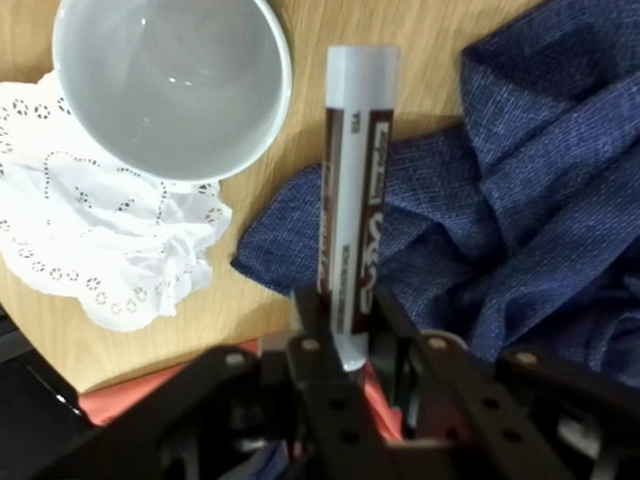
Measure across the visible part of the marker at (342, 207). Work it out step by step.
Actual span ≈ 1.6 cm
Edges: (321, 207), (382, 209)
Apparent span = √((382 - 321)² + (209 - 207)²) = 61 px
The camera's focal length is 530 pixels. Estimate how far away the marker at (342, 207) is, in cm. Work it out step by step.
Depth = focal length × actual span / apparent span = 530 × 1.6 / 61 = 13.9 cm
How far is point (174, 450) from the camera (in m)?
0.095
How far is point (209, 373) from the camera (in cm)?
11.4
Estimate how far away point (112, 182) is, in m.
0.420
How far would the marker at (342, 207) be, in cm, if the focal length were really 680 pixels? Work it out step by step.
Depth = focal length × actual span / apparent span = 680 × 1.6 / 61 = 17.8 cm
